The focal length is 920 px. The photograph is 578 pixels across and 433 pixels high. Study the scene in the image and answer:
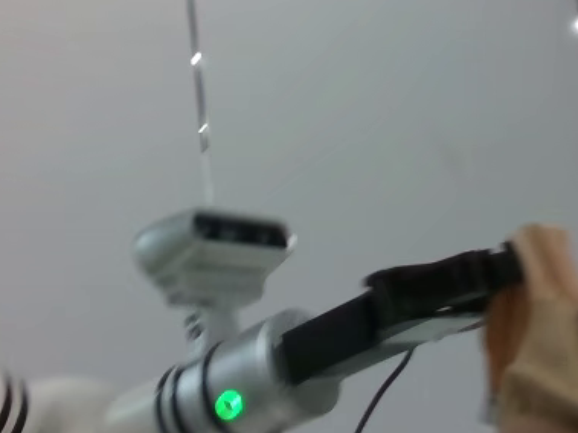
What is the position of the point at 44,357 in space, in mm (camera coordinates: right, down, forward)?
(-206, 119, 816)

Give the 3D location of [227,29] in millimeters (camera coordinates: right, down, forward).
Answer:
(-59, -181, 895)

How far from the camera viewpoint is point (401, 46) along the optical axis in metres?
0.924

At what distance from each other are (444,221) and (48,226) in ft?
1.210

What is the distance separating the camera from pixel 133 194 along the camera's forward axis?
852 millimetres

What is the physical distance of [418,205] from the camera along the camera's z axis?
2.950 feet

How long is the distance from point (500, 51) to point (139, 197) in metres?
0.398

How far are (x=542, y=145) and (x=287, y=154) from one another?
268 millimetres

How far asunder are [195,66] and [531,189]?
356 millimetres

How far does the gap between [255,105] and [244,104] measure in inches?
0.40

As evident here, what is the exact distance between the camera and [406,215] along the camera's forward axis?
89.5 cm

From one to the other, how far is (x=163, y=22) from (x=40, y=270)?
256 mm

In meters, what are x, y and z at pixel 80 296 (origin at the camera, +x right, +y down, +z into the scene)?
(-0.181, 0.069, 0.829)

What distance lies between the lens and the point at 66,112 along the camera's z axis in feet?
2.802

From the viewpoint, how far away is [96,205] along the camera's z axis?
845 millimetres

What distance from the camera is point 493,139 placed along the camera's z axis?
3.035 ft

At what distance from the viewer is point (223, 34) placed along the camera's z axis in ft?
2.928

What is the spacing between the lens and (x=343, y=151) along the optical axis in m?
0.895
